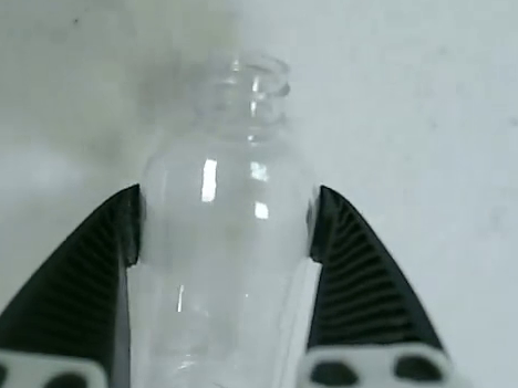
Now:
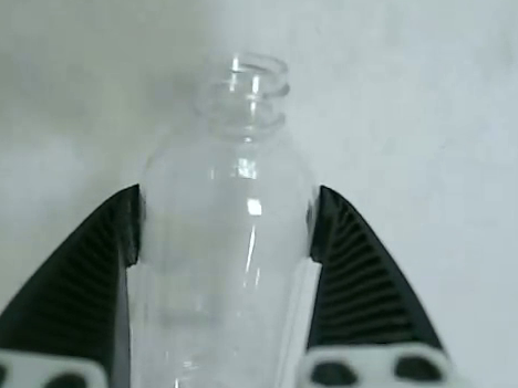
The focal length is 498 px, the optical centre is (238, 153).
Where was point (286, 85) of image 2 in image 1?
moved
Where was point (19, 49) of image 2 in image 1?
[54, 135]
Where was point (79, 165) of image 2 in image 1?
hidden
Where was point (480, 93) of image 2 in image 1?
[478, 246]
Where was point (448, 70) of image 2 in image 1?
[454, 222]
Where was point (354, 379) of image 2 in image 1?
on the gripper
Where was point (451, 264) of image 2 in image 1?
out of view
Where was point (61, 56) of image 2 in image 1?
[95, 149]
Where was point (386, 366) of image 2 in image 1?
on the gripper
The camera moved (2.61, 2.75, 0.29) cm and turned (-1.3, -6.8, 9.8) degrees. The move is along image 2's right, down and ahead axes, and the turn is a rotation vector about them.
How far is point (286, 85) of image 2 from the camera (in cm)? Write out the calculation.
Same point in image 1: it moved, so can't triangulate
Estimated depth ≈ 13.8 cm
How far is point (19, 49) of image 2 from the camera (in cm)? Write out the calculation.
Same point in image 1: (54, 135)
Lens distortion: small
Corrected for the turn = (54, 135) rotated by (1.3, 6.8, -9.8) degrees = (117, 150)
Parallax in y = 150 - 49 = 101 px
Pixels from centre = 150 - 153 = -3 px
Depth = (focal length × move down - pixels from centre × move ahead) / parallax = (498 × 2.75 - (-3) × 0.29) / 101 = (1369.5 - (-0.87)) / 101 = 1370.37 / 101 = 13.6 cm
